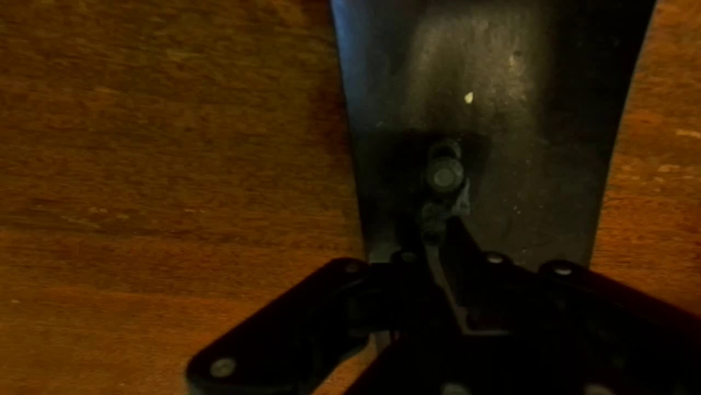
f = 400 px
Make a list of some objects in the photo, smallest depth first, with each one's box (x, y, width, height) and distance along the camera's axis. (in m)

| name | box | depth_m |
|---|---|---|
| black metal plate | [332, 0, 322, 268] | 0.150 |
| small metal bolt | [433, 168, 22, 20] | 0.151 |

